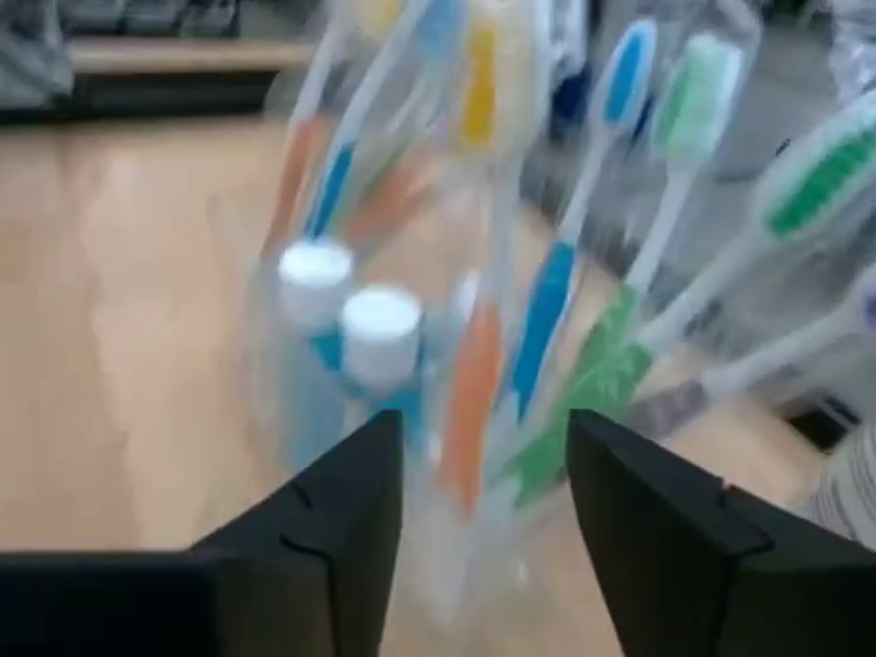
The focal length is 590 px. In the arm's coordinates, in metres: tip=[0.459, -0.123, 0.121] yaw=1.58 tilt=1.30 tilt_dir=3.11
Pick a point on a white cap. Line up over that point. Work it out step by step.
White cap: at (382, 309)
Where the gripper would land: below the picture
Gap right in the picture ≈ -0.021 m
Gap up in the picture ≈ 0.063 m
Picture right, in the arm's axes = (cos(yaw), sin(yaw)) = (cos(1.58), sin(1.58)) = (-0.009, 1.000)
Picture up, in the arm's axes = (-sin(yaw), cos(yaw)) = (-1.000, -0.009)
Move = gap right × picture right + gap up × picture up = -0.021 × (-0.009, 1.000) + 0.063 × (-1.000, -0.009) = (-0.063, -0.022) m
New position = tip + move = (0.459, -0.123) + (-0.063, -0.022) = (0.396, -0.145) m
Length of the move = √((-0.063)² + (-0.022)²) = 0.067 m
Lined up before the move (within 0.02 m)? 0.067 ≥ 0.02, so no
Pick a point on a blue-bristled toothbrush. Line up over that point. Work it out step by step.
Blue-bristled toothbrush: at (621, 88)
Where the gripper would land: below the picture
Gap right in the picture ≈ 0.036 m
Gap up in the picture ≈ 0.088 m
Picture right, in the arm's axes = (cos(yaw), sin(yaw)) = (cos(1.58), sin(1.58)) = (-0.009, 1.000)
Picture up, in the arm's axes = (-sin(yaw), cos(yaw)) = (-1.000, -0.009)
Move = gap right × picture right + gap up × picture up = 0.036 × (-0.009, 1.000) + 0.088 × (-1.000, -0.009) = (-0.088, 0.035) m
New position = tip + move = (0.459, -0.123) + (-0.088, 0.035) = (0.371, -0.088) m
Length of the move = √((-0.088)² + 0.035²) = 0.095 m
Lined up before the move (within 0.02 m)? 0.095 ≥ 0.02, so no
